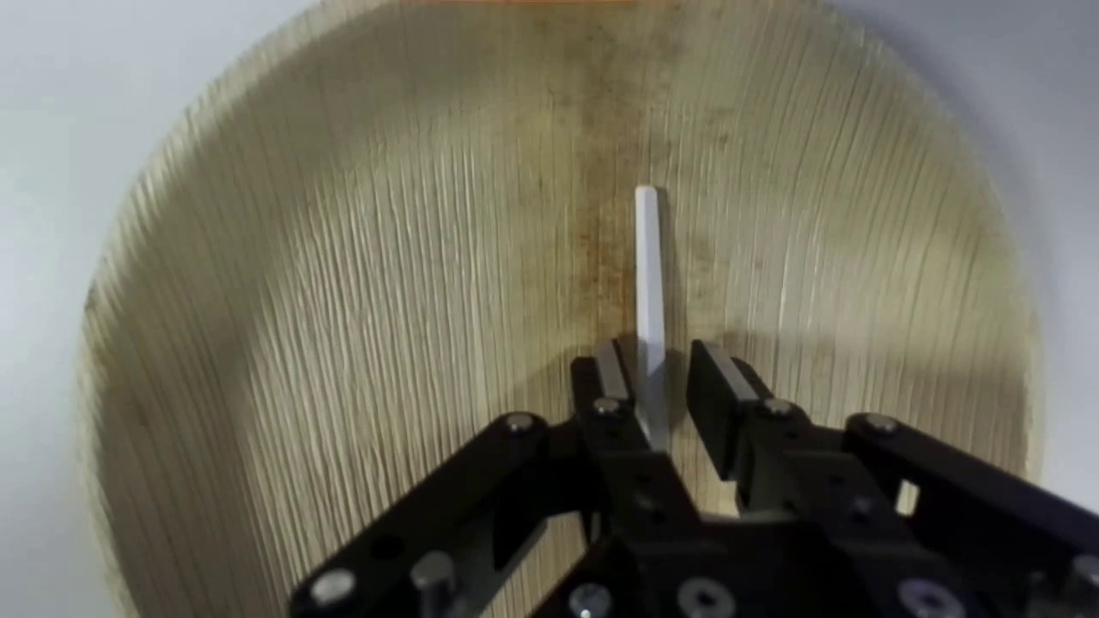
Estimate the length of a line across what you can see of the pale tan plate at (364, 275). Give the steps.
Actual size ≈ 22.5 cm
Opposite edges: (84, 349), (987, 179)
Size in pixels = √((987 - 84)² + (349 - 179)²) = 919 px
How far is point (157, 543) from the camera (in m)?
0.155
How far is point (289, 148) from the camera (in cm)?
14.6
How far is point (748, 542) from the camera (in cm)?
8.6
